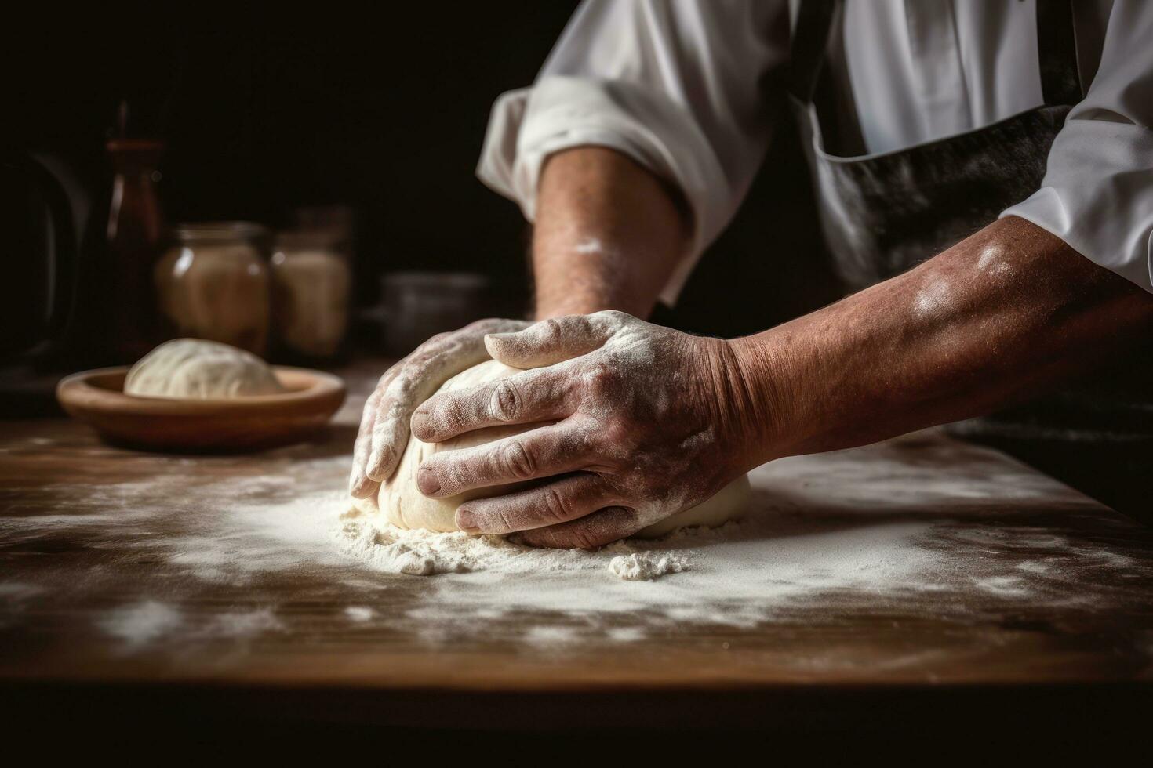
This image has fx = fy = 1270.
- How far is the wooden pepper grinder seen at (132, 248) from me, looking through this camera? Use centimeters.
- 111.4 cm
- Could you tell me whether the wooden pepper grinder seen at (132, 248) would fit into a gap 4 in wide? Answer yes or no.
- yes
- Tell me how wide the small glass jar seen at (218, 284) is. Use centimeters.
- 10.1 cm
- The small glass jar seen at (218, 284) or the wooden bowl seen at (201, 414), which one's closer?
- the wooden bowl
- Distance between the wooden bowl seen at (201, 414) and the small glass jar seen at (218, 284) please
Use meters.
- 0.262 m
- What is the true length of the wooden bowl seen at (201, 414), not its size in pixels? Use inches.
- 7.6 in
